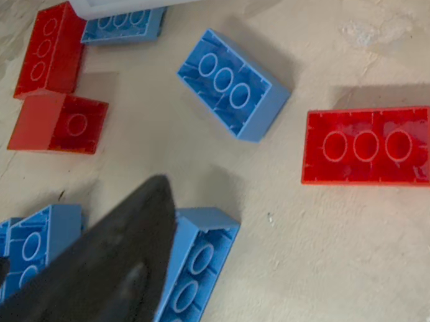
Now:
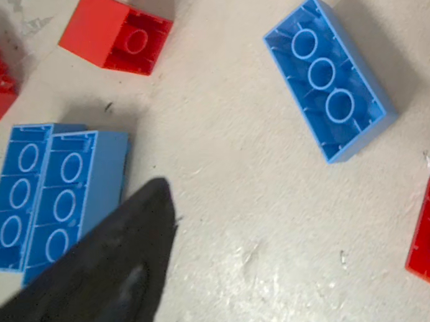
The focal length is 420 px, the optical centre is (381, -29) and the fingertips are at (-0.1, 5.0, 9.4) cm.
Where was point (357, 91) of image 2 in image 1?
[251, 80]
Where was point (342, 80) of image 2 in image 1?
[239, 79]
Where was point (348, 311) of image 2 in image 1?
[281, 257]
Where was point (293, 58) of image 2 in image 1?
[201, 78]
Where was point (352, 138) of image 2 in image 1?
[251, 112]
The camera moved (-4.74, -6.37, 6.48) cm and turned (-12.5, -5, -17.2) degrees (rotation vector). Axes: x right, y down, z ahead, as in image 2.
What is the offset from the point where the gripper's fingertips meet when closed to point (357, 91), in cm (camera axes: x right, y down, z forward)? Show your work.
Match in image 1: (251, 80)
Lens distortion: small
Corrected for the turn = (251, 80) rotated by (12.5, 5, 17.2) degrees = (281, -50)
Parallax in y = -50 − 91 = -141 px
Pixels from centre = -50 − (-29) = -21 px
Depth = (focal length × move down − pixels from centre × move ahead) / parallax = (420 × (-6.37) − (-21) × 6.48) / (-141) = (-2675.4 − (-136.08)) / (-141) = -2539.32 / (-141) = 18.0 cm
Right of the camera ≈ -1.0 cm
Down from the camera ≈ 4.8 cm
From the fingertips = (right, down, depth) − fingertips = (-1.0, 4.8, 18.0) − (-0.1, 5.0, 9.4) = (-0.9, -0.2, 8.6) cm
Between the fingers? no
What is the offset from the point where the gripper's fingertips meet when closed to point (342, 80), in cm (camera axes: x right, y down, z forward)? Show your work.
Match in image 1: (239, 79)
Lens distortion: small
Corrected for the turn = (239, 79) rotated by (12.5, 5, 17.2) degrees = (270, -54)
Parallax in y = -54 − 80 = -134 px
Pixels from centre = -54 − (-29) = -25 px
Depth = (focal length × move down − pixels from centre × move ahead) / parallax = (420 × (-6.37) − (-25) × 6.48) / (-134) = (-2675.4 − (-162)) / (-134) = -2513.4 / (-134) = 18.8 cm
Right of the camera ≈ -1.7 cm
Down from the camera ≈ 4.6 cm
From the fingertips = (right, down, depth) − fingertips = (-1.7, 4.6, 18.8) − (-0.1, 5.0, 9.4) = (-1.6, -0.4, 9.4) cm
Between the fingers? no
